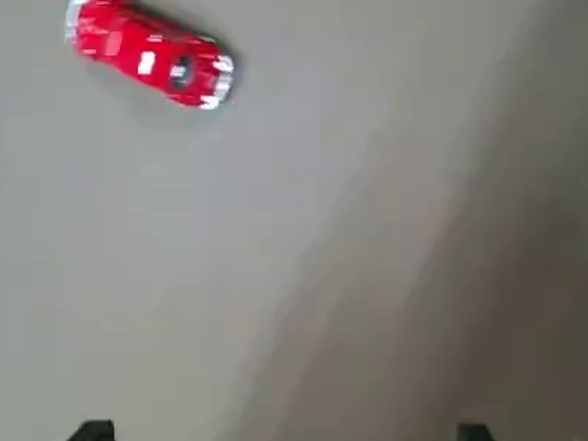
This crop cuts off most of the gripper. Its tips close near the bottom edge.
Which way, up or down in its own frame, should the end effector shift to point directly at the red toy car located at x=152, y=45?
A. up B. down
A
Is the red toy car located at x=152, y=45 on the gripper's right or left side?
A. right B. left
B
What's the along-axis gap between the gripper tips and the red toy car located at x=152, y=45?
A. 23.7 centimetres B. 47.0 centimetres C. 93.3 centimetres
A
